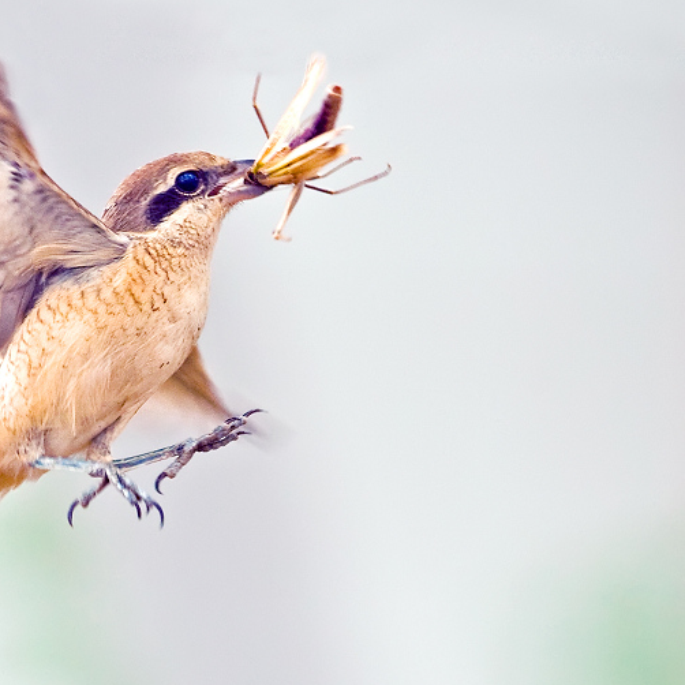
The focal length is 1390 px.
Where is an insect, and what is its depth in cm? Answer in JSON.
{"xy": [303, 143], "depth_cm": 36.7}
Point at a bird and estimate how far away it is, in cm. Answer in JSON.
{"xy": [3, 274], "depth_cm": 38.3}
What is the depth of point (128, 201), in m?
0.385
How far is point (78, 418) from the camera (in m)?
0.379
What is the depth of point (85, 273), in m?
0.377
